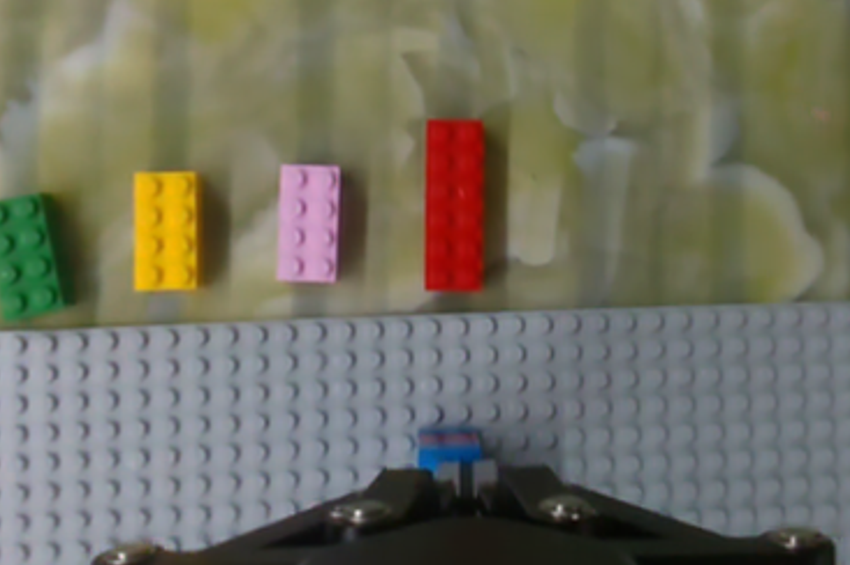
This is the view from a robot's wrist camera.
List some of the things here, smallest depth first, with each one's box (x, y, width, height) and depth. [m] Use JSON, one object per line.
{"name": "yellow lego brick", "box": [134, 171, 67, 121], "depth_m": 0.278}
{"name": "pink lego brick", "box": [278, 164, 62, 121], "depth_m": 0.281}
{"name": "red lego brick", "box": [426, 120, 58, 172], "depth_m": 0.284}

